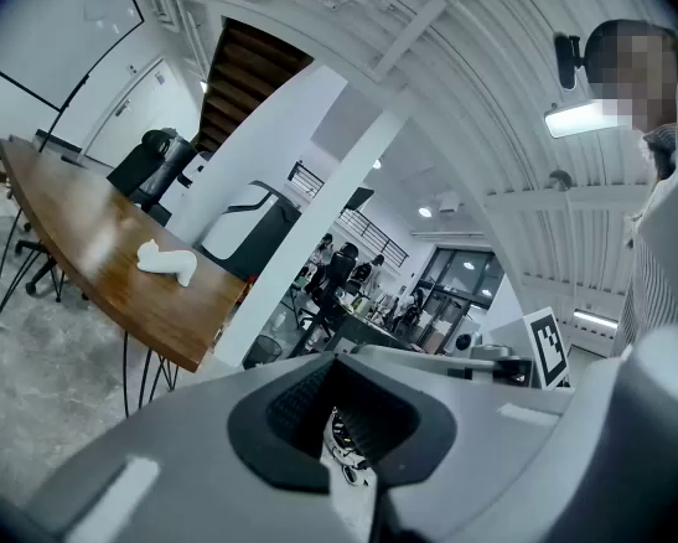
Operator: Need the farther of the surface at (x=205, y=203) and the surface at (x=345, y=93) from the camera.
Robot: The surface at (x=345, y=93).
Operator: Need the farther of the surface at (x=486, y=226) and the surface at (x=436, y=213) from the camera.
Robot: The surface at (x=436, y=213).
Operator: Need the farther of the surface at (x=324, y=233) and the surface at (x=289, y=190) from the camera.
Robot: The surface at (x=289, y=190).
